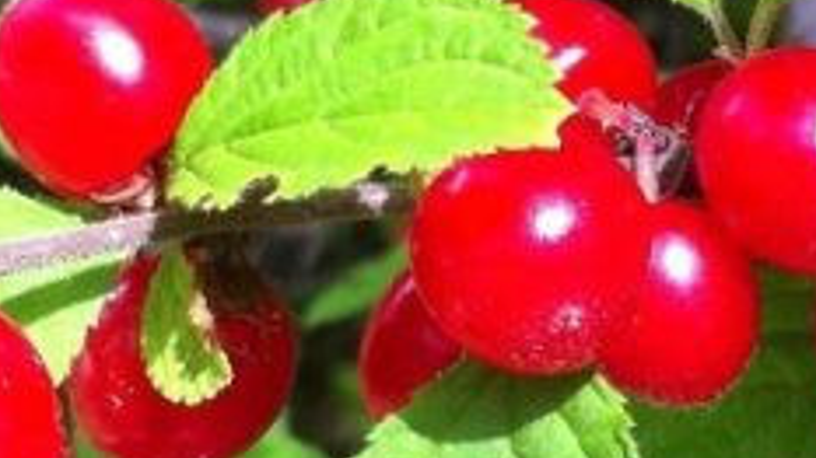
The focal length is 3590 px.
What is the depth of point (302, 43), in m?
0.195
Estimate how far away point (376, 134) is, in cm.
18.8
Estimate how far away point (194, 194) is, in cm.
19.7
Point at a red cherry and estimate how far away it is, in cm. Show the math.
Position in the image: (530, 253)
Edge pixels: (432, 309), (639, 194)
Size in the image = √((639 - 432)² + (309 - 194)²) = 237 px
True size ≈ 1.3 cm
Distance from the camera = focal length · true size / size in the image = 3590 · 1.3 / 237 = 19.7 cm
